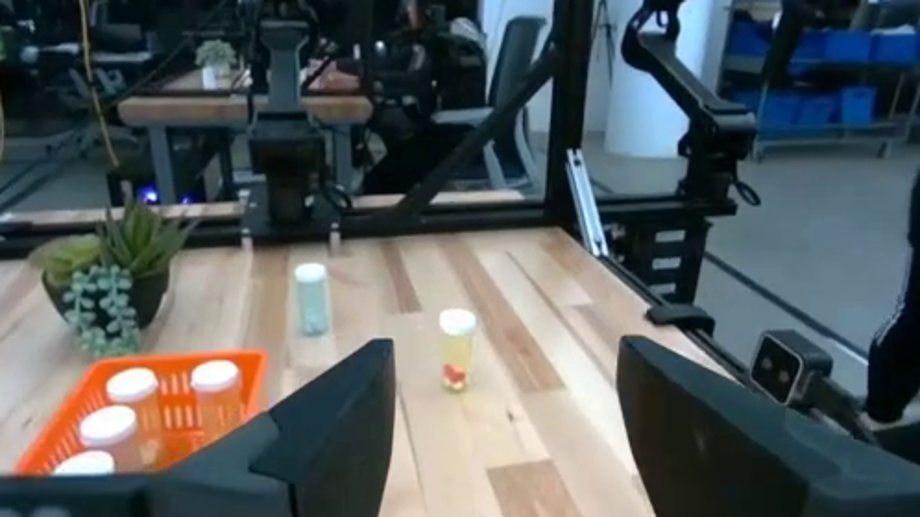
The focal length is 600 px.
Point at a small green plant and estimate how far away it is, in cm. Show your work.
Location: (113, 274)
Edge pixels: (63, 315), (133, 306)
Size in the image = sqrt((133 - 63)**2 + (315 - 306)**2) = 71 px
Real size ~ 5.5 cm
Depth = focal length * real size / size in the image = 600 * 5.5 / 71 = 46.5 cm
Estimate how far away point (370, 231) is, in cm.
78.0
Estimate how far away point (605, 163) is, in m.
3.818
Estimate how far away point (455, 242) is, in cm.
76.8
